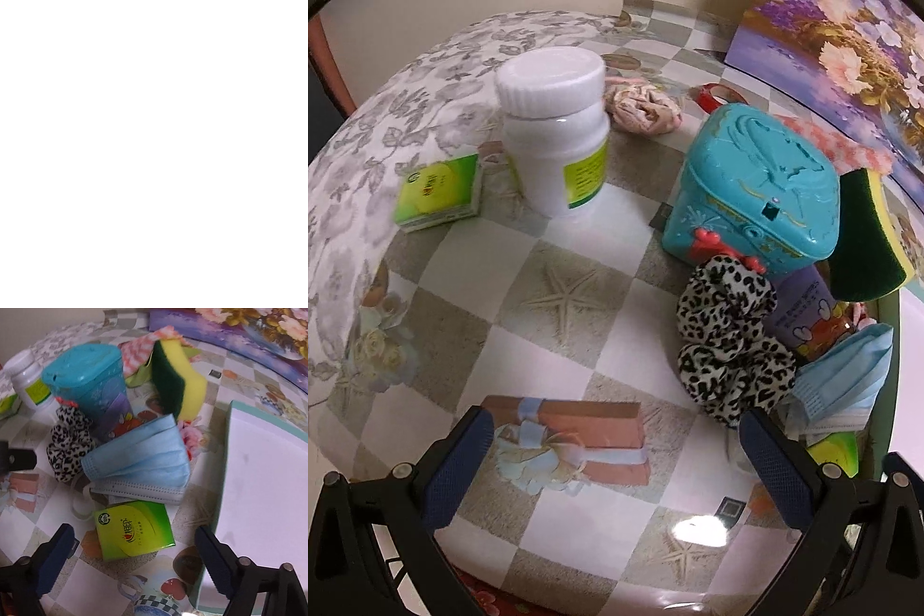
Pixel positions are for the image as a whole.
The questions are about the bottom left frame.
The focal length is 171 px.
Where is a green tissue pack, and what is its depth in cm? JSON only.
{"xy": [134, 529], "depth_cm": 13.8}
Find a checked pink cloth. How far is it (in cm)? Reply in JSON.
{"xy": [141, 351], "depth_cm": 17.3}
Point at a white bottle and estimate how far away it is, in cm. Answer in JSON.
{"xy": [29, 385], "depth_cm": 19.2}
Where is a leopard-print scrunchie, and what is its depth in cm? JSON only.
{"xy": [68, 451], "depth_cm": 16.1}
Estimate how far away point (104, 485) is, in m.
0.155
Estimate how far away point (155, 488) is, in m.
0.148
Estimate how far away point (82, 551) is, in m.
0.157
